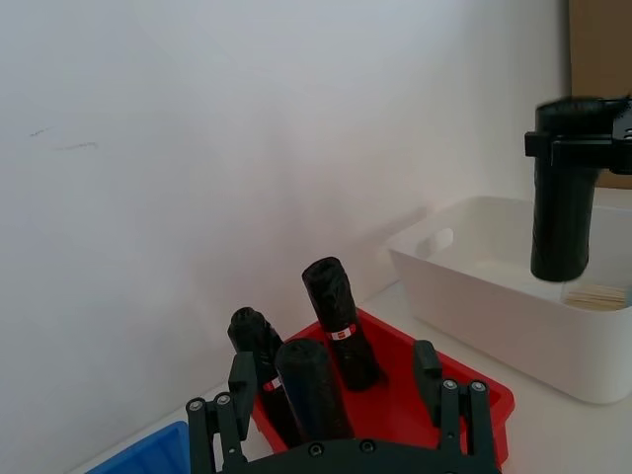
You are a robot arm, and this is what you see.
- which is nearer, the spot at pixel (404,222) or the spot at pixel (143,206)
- The spot at pixel (143,206)
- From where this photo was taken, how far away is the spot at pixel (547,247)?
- 299 mm
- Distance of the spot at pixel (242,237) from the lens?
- 521 mm
